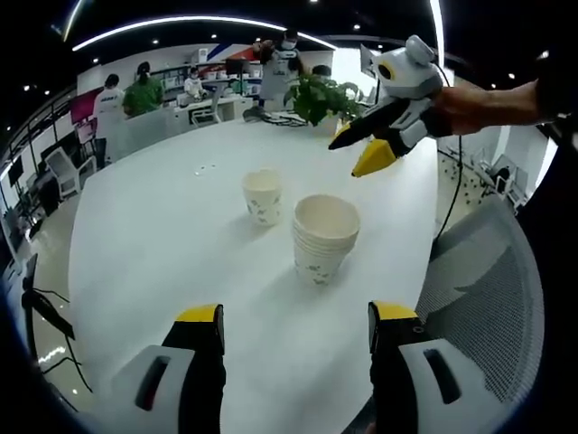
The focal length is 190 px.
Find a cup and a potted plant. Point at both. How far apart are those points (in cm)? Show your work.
Cup: pixel (264, 193), depth ≈ 29.5 cm
Potted plant: pixel (321, 101), depth ≈ 71.1 cm
Difference in the image plane ≈ 49.3 cm
Depth difference = 71.1 - 29.5 = 41.6 cm
Straight-line distance = √(difference in the image plane² + depth difference²) = √(49.3² + 41.6²) = 64.5 cm
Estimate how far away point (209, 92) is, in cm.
283.3
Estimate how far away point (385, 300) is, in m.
0.233
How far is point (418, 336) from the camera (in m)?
0.061
